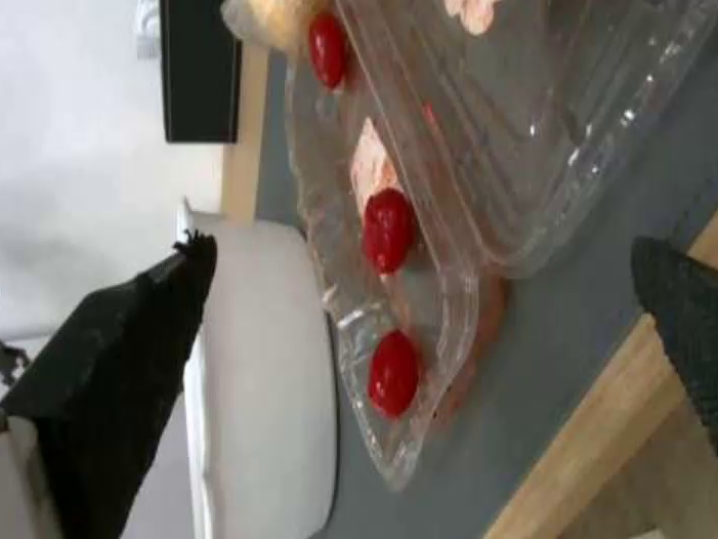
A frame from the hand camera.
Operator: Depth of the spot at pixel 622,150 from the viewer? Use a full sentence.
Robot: The camera is separated from the spot at pixel 622,150 by 13.3 cm.
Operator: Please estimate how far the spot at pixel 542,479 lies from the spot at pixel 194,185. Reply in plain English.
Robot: Straight-line distance, the spot at pixel 542,479 to the spot at pixel 194,185: 85.9 cm.
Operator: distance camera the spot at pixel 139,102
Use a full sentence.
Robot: The spot at pixel 139,102 sits 81.2 cm from the camera.
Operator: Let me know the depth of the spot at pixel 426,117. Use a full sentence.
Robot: The distance between the lens and the spot at pixel 426,117 is 21.6 cm.
